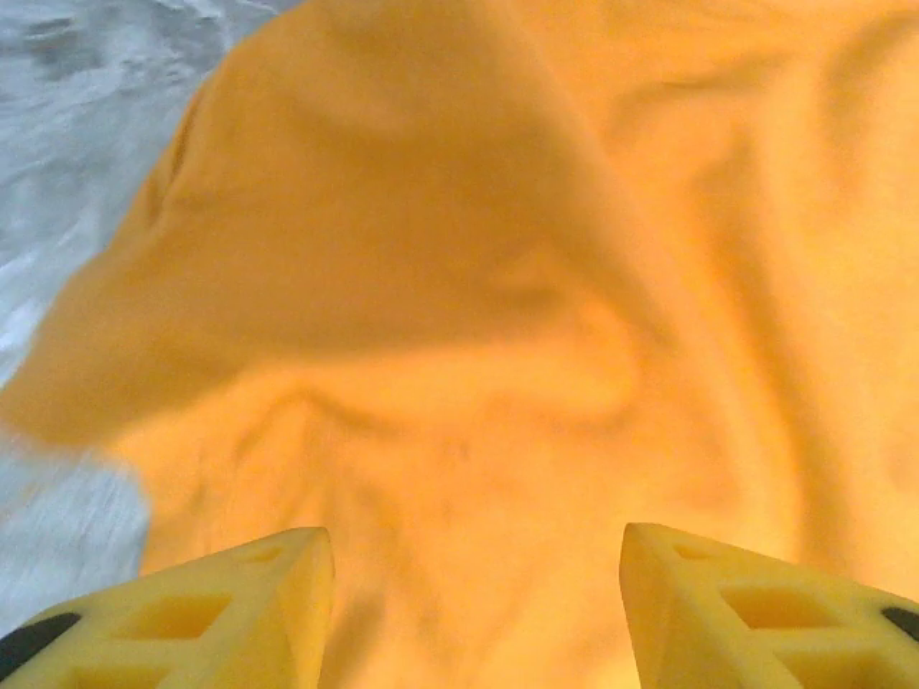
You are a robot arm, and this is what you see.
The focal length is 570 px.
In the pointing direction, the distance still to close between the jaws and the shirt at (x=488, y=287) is 6 centimeters.
